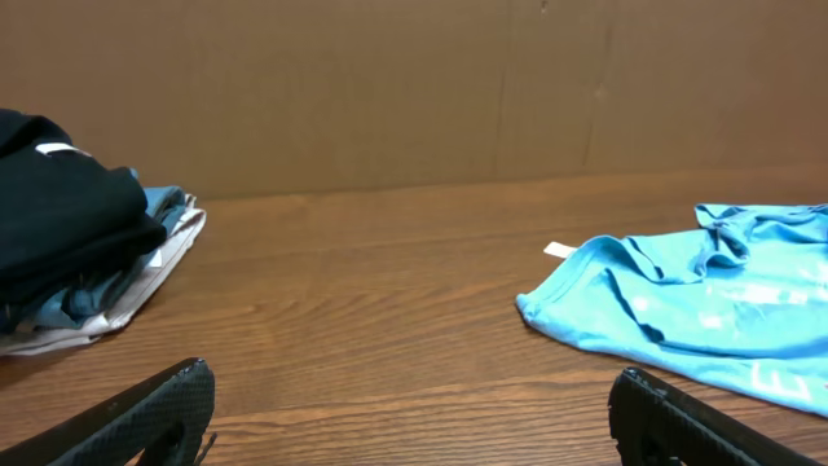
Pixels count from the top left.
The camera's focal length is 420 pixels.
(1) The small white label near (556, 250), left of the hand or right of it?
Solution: Right.
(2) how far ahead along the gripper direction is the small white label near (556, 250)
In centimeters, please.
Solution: Around 34.2 centimeters.
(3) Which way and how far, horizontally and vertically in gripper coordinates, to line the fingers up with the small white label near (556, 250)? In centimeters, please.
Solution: 15.7 centimeters right and 14.9 centimeters down.
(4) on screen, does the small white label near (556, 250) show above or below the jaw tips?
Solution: Above.
